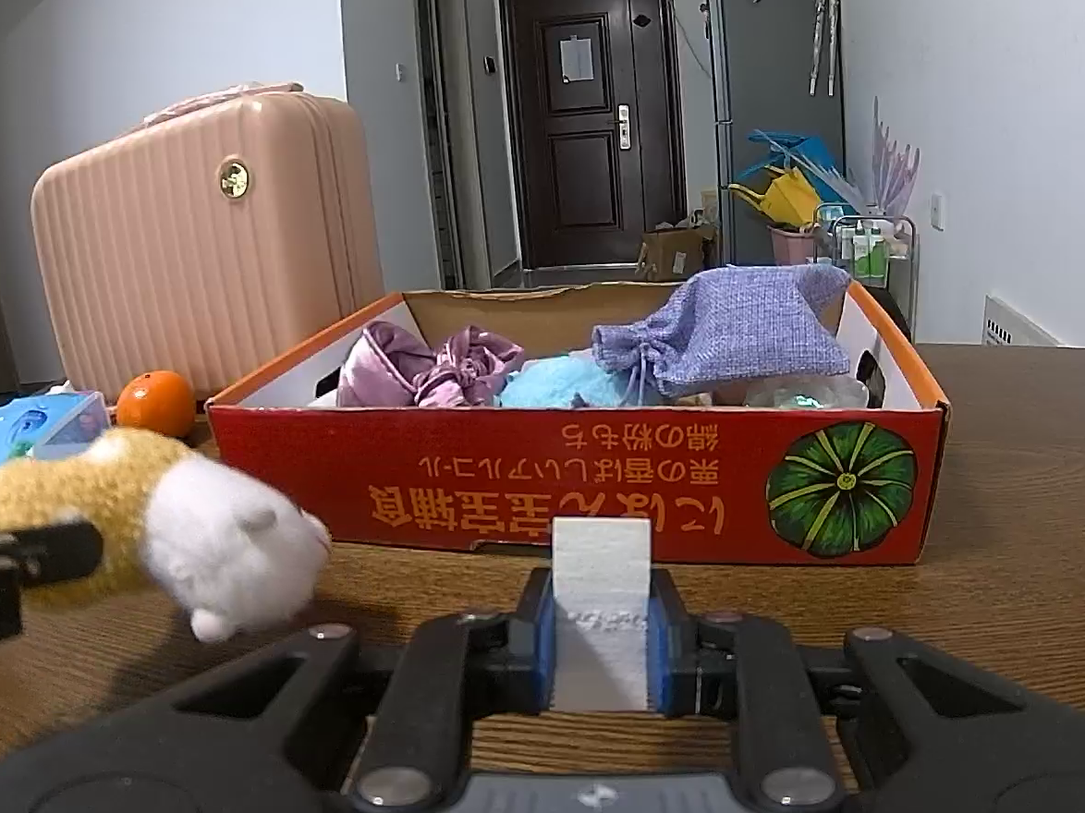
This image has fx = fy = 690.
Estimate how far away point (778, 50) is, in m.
2.531
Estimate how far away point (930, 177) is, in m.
1.629
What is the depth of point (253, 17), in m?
2.256
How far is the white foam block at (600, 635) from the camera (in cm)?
13.2
